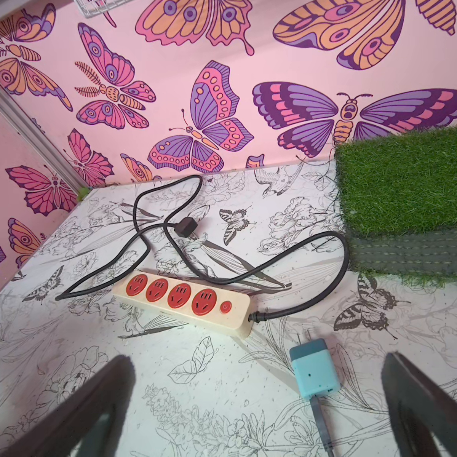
the teal charger adapter sideways distance from gripper (metres; use signs: + is right): 0.056
distance camera to the teal charger adapter (metres): 0.263
Up/down to aim the gripper at the teal charger adapter (camera frame): down
